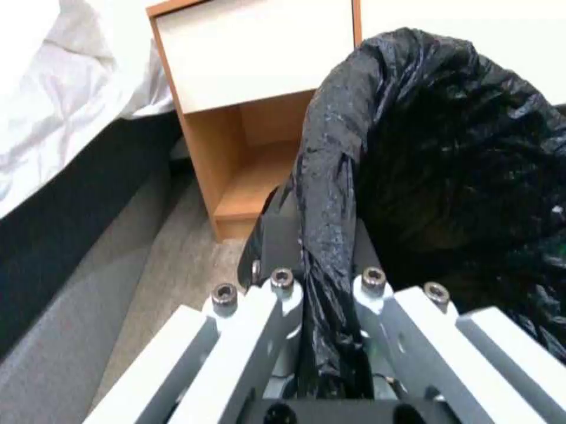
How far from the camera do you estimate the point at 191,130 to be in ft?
2.13

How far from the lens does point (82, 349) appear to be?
518 mm

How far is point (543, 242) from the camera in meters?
0.18

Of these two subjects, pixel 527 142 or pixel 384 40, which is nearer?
pixel 384 40

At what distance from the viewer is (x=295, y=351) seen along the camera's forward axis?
0.10 meters

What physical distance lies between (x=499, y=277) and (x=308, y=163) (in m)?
0.17

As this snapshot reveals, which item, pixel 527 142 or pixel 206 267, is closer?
pixel 527 142

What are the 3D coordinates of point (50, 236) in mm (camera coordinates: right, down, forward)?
(-363, 28, 446)

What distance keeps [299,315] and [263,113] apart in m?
0.88

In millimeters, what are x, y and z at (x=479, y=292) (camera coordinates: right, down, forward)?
(138, 43, 202)

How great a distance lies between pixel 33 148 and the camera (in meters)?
0.37

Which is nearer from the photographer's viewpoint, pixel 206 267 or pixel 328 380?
pixel 328 380

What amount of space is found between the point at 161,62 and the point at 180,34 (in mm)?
89

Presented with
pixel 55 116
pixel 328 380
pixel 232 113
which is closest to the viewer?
pixel 328 380

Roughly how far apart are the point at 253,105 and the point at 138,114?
1.304 ft

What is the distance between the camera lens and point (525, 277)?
190 mm

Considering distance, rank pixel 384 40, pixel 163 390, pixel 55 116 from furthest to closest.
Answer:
pixel 55 116 → pixel 384 40 → pixel 163 390

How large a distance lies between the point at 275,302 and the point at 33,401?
0.53 meters

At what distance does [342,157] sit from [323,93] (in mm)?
30

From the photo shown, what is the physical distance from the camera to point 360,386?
9.1 centimetres

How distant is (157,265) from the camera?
0.76 meters

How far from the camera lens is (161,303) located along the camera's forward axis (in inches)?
26.38

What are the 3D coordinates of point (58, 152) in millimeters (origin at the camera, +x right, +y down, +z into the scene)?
(-317, -63, 403)
